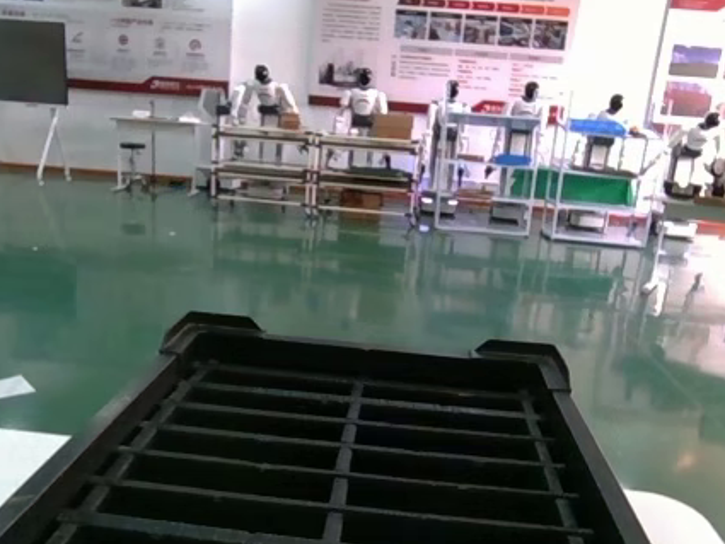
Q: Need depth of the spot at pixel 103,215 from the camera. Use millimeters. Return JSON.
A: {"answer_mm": 6043}
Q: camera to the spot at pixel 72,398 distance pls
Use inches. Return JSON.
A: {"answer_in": 94.5}
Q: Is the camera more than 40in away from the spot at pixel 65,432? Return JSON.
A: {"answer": true}
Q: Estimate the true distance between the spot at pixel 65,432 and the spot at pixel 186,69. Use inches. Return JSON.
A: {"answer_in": 212.4}
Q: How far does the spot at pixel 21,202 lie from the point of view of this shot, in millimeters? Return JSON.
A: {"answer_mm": 6346}
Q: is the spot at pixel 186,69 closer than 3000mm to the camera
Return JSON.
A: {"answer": false}
